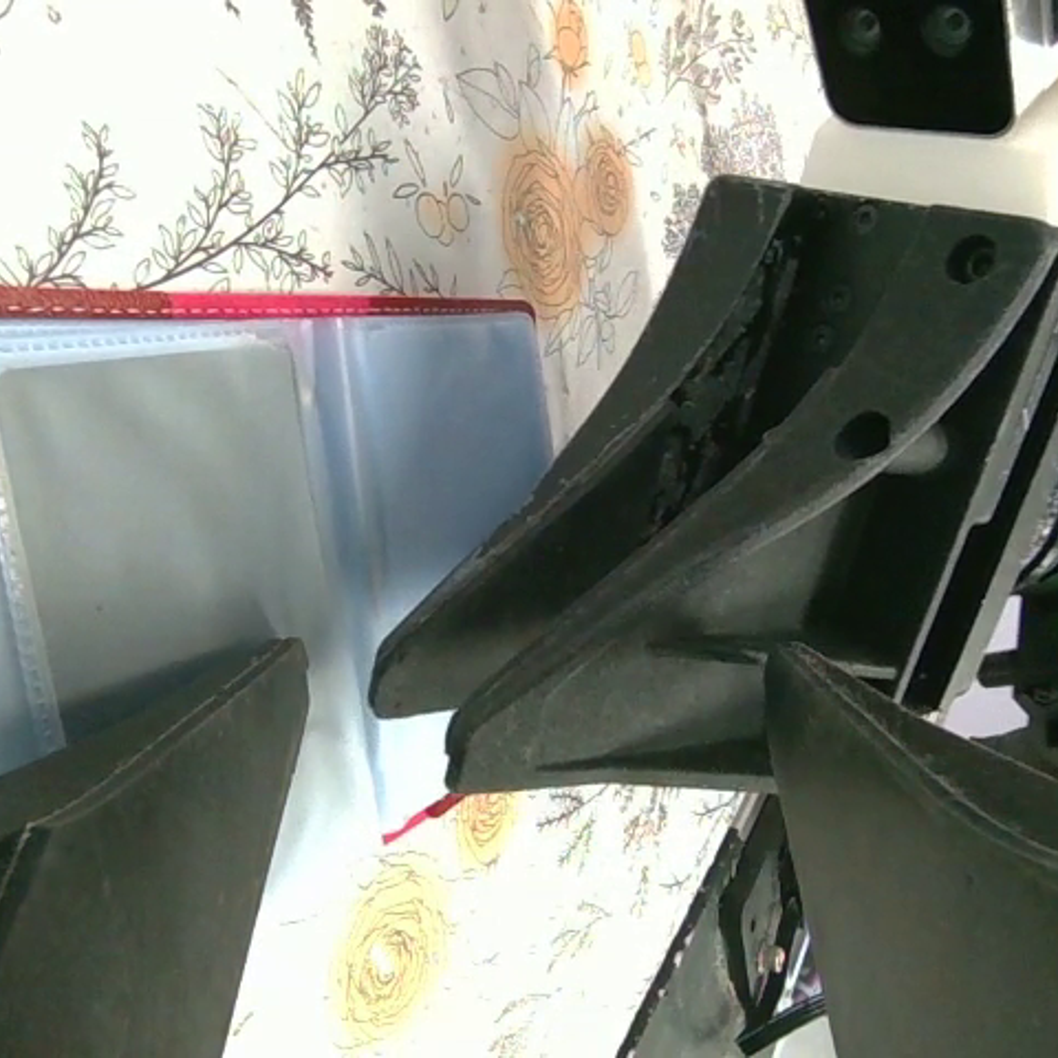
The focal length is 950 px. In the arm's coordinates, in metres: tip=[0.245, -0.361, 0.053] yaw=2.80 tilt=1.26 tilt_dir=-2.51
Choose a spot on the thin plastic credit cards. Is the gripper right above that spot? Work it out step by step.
Thin plastic credit cards: pixel (150, 532)
Spot straight below the gripper: (535, 658)
Gap right in the picture: about -0.038 m
Gap up in the picture: about 0.019 m
Picture right, in the arm's axes = (cos(yaw), sin(yaw)) = (cos(2.80), sin(2.80)) = (-0.942, 0.335)
Picture up, in the arm's axes = (-sin(yaw), cos(yaw)) = (-0.335, -0.942)
Move = gap right * picture right + gap up * picture up = -0.038 * (-0.942, 0.335) + 0.019 * (-0.335, -0.942) = (0.029, -0.031) m
New position = tip + move = (0.245, -0.361) + (0.029, -0.031) = (0.274, -0.392) m
Distance to move = sqrt(0.029^2 + (-0.031)^2) = 0.042 m
Lined up (within 0.02 m)? 0.042 >= 0.02, so no
